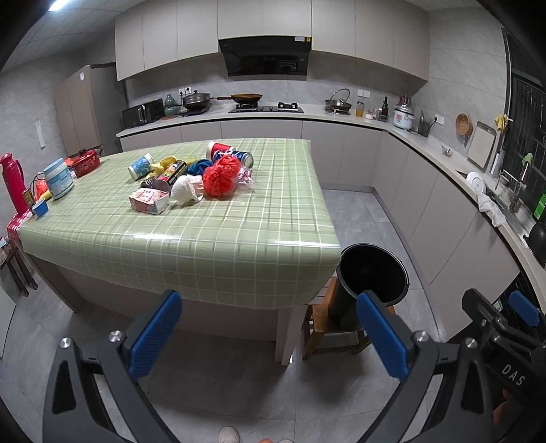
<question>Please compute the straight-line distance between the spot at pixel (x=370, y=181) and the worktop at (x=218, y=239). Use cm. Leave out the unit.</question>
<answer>220</answer>
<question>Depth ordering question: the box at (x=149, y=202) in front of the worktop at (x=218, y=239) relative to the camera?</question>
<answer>No</answer>
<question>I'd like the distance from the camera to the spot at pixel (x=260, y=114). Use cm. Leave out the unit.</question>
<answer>172</answer>
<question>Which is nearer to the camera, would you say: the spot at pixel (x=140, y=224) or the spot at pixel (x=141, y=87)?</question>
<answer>spot at pixel (x=140, y=224)</answer>
